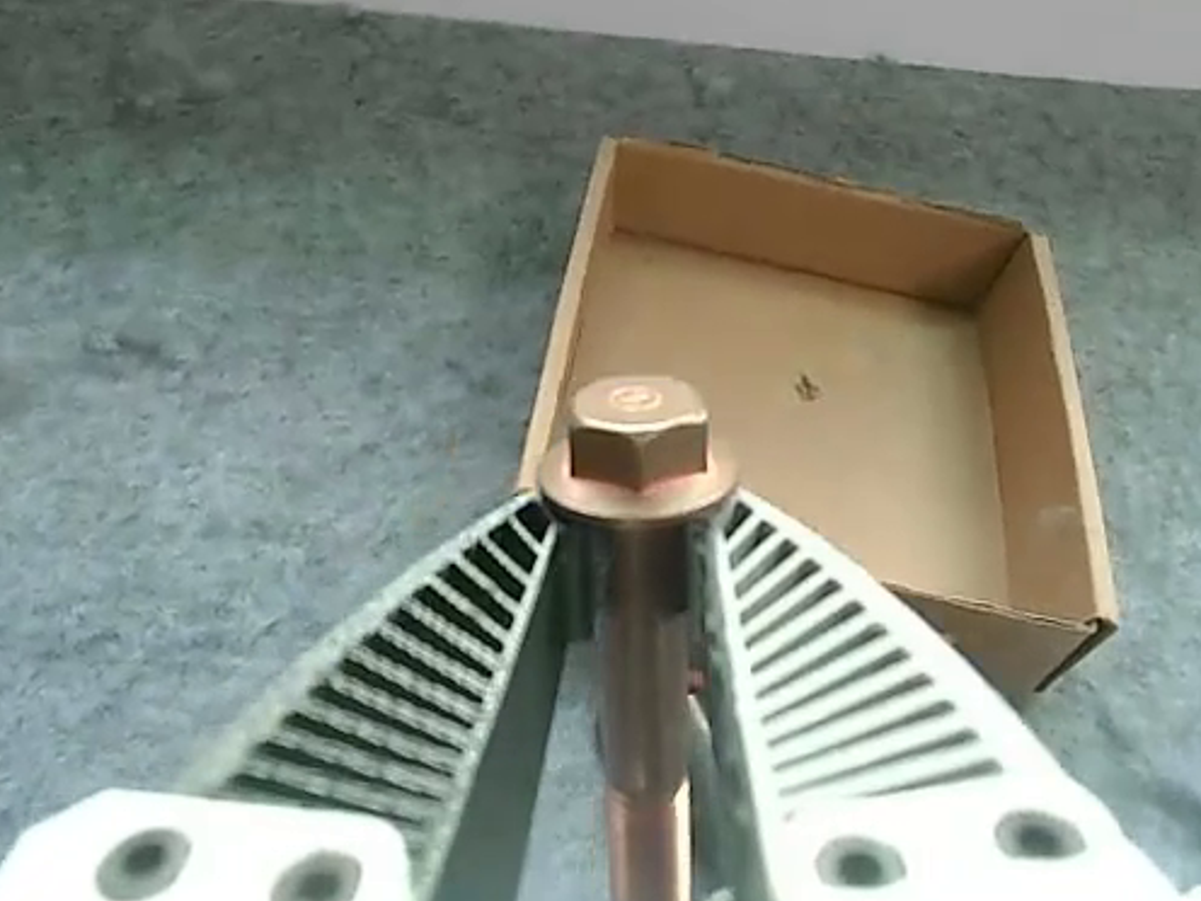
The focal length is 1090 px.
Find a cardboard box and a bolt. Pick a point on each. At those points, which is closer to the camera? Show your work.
Cardboard box: pixel (829, 417), depth ≈ 35.3 cm
Bolt: pixel (635, 432), depth ≈ 11.0 cm
Depths: 11.0 < 35.3
Closer to the camera: bolt
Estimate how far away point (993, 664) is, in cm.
28.5
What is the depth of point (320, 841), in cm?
7.3
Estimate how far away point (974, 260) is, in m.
0.385
